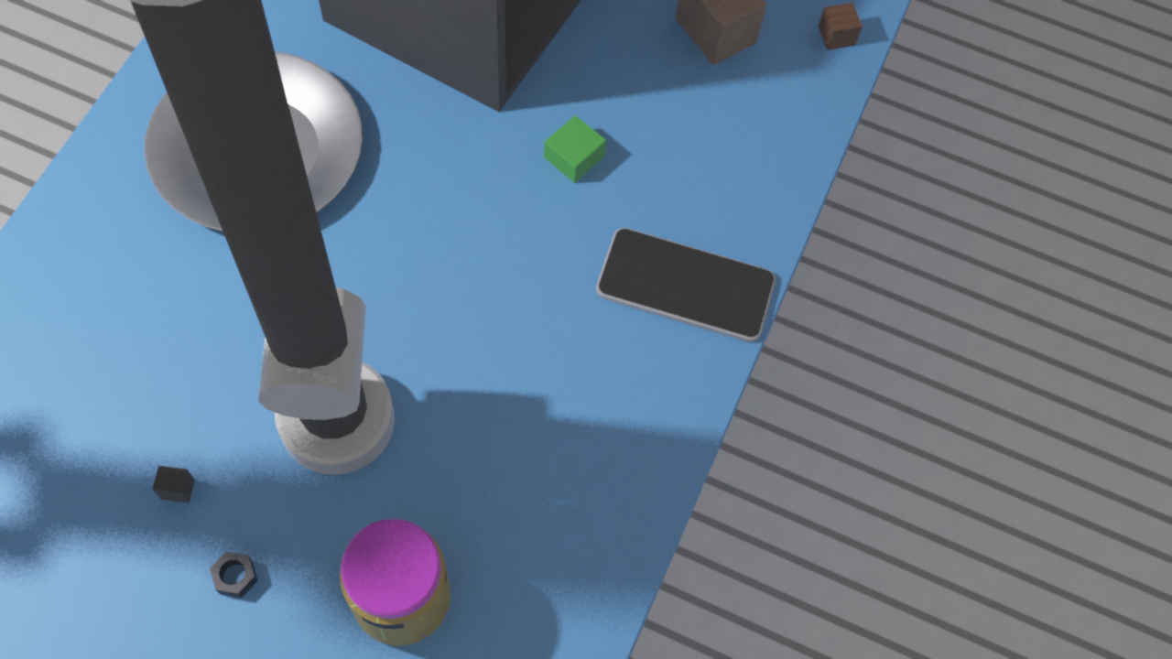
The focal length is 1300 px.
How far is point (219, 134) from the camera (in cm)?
67.1
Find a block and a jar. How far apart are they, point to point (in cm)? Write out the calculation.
Block: at (574, 148), depth ≈ 122.9 cm
Jar: at (396, 581), depth ≈ 97.2 cm
Gap across the image ≈ 38.1 cm
Depth gap = 122.9 - 97.2 = 25.7 cm
Total distance = sqrt(gap across the image^2 + depth gap^2) = sqrt(38.1^2 + 25.7^2) = 46.0 cm
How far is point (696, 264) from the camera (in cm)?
120.7
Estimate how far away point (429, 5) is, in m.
1.184
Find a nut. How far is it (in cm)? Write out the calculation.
Position in the image: (226, 564)
Edge pixels: (217, 591), (250, 558)
Size in the image = sqrt((250 - 217)^2 + (591 - 558)^2) = 47 px
True size ≈ 3.6 cm
Depth = focal length * true size / size in the image = 1300 * 3.6 / 47 = 99.6 cm
